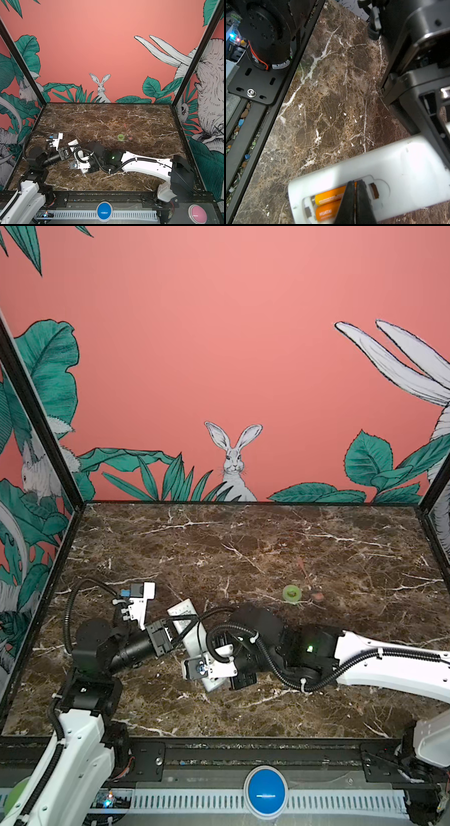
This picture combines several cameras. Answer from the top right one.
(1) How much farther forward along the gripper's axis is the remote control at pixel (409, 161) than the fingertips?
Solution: 0.7 cm
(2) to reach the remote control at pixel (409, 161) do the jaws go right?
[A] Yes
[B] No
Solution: A
